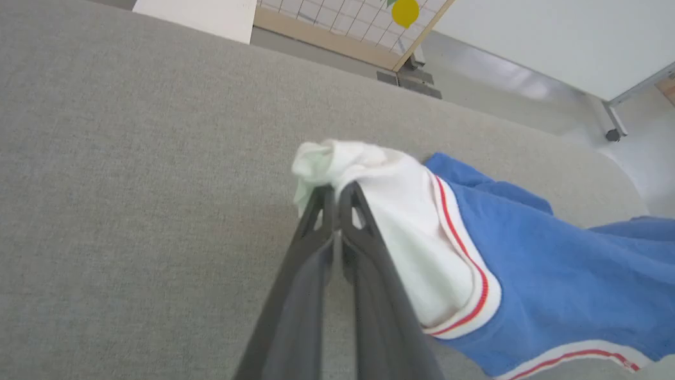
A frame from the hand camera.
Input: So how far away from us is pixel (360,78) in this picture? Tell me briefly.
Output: 16.3 inches from the camera.
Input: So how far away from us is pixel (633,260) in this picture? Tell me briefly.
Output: 8.9 inches from the camera.
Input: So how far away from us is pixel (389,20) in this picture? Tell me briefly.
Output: 32.6 inches from the camera.
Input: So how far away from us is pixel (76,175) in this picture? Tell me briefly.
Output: 8.6 inches from the camera.
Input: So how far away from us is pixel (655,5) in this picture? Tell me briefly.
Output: 38.9 inches from the camera.
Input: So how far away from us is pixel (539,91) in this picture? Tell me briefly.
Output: 53.8 inches from the camera.
